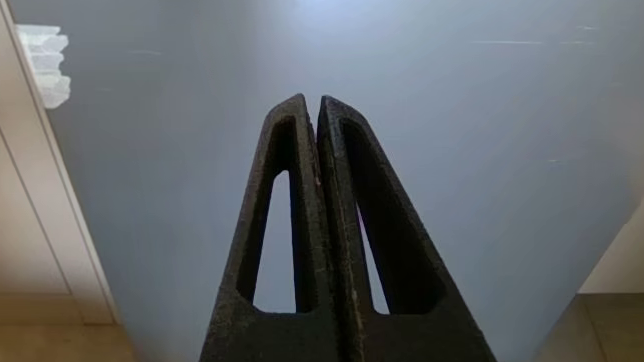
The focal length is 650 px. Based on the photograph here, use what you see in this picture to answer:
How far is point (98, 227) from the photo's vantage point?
0.72 meters

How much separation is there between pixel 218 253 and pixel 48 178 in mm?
234

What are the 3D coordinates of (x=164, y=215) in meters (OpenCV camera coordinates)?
(-0.175, 0.036, 0.706)

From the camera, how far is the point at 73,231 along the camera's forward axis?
34.06 inches

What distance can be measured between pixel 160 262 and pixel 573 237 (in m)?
0.49

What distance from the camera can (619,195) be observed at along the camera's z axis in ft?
2.43

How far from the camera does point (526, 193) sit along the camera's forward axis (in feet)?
2.37

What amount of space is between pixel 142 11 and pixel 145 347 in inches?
24.32

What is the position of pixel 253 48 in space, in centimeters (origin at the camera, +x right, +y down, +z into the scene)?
(-5.9, -11.2, 53.5)

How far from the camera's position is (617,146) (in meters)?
0.67

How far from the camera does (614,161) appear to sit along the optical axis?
2.278ft

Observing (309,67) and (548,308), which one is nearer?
(309,67)

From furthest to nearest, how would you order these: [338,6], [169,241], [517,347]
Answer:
1. [517,347]
2. [169,241]
3. [338,6]

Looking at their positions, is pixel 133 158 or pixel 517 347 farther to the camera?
pixel 517 347

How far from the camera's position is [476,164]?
2.223 ft

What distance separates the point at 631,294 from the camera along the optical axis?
46.66 inches

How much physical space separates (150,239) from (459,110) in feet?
1.23

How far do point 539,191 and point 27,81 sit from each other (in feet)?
1.82

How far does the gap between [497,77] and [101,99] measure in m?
0.35

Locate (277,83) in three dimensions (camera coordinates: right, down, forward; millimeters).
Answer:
(-42, -87, 567)

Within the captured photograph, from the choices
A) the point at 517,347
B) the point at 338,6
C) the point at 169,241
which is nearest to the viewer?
the point at 338,6

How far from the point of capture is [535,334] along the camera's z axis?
1.00 m

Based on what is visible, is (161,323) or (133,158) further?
(161,323)
